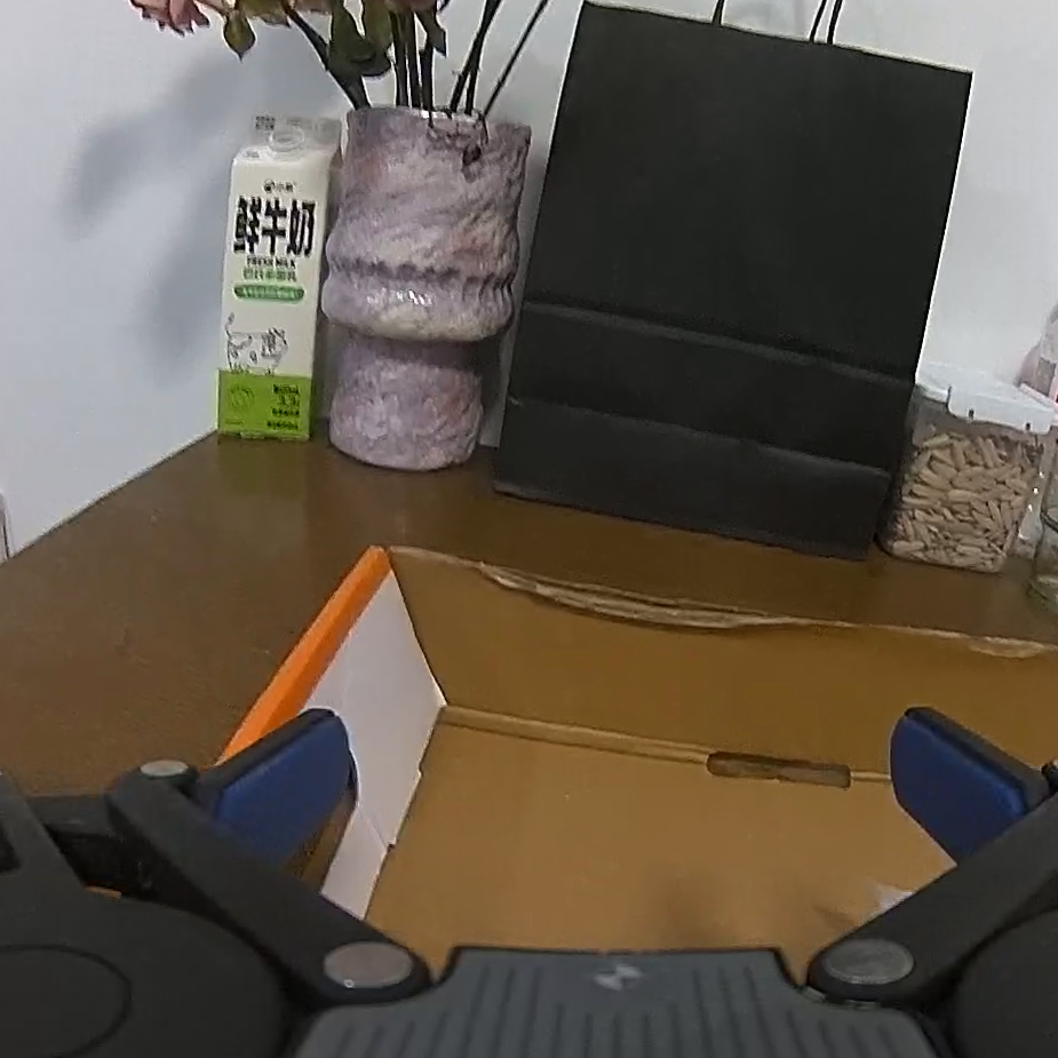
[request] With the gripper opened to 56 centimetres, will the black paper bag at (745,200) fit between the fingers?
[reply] Yes.
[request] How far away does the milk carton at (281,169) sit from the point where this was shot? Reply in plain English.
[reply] 53.4 centimetres, roughly.
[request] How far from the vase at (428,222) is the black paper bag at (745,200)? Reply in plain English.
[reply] Straight line: 20.0 centimetres.
